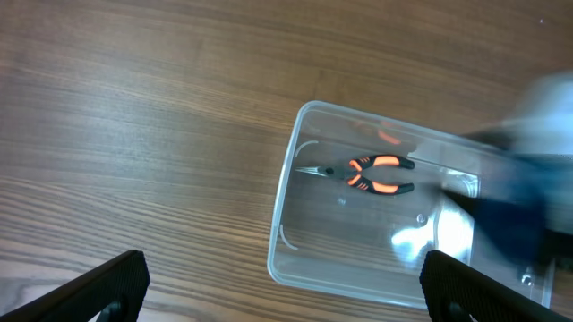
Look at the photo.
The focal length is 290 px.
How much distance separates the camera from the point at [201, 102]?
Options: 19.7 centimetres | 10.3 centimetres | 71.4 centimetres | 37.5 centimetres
37.5 centimetres
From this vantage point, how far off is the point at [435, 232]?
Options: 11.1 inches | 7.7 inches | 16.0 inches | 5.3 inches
16.0 inches
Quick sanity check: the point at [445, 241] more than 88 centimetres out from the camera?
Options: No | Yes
No
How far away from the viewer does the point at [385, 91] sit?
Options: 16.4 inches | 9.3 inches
16.4 inches
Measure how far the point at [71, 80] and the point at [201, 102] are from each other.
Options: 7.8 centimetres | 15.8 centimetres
15.8 centimetres
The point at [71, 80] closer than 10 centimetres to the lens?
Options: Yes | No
No
